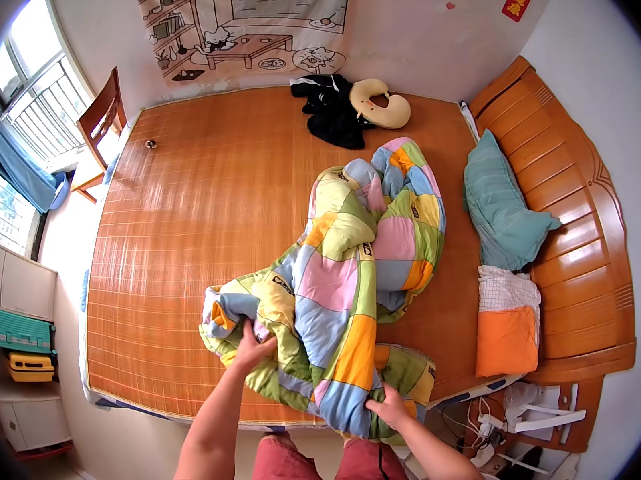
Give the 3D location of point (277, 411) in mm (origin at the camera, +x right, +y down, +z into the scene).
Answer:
(-137, 547, 639)

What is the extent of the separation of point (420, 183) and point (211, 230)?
795mm

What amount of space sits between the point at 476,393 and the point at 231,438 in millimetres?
888

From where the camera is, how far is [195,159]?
0.906 m

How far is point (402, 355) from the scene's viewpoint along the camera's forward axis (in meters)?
0.686

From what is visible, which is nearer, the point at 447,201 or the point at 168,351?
the point at 168,351

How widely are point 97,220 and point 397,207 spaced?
1252mm

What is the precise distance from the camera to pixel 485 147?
94.3 cm

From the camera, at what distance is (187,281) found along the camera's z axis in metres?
0.754

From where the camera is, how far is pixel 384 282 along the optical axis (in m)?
0.691

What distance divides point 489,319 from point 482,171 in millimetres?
640

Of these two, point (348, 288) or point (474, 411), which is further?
point (474, 411)

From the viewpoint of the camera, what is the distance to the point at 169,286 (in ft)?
2.418

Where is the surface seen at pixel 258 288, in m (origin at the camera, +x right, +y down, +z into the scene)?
(-0.150, 0.116, 0.574)

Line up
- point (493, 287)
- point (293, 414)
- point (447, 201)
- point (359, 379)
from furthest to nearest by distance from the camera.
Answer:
point (447, 201) > point (493, 287) > point (293, 414) > point (359, 379)

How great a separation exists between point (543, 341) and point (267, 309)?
3.787 ft

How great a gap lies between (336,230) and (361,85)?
0.852 metres

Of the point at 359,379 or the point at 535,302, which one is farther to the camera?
the point at 535,302

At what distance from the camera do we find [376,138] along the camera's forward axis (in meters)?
1.040

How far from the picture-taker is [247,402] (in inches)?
25.13

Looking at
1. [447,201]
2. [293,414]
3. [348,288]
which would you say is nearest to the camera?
[348,288]

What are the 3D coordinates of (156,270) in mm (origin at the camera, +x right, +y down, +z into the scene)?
(-593, 110, 747)

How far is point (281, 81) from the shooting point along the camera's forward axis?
1.049 m
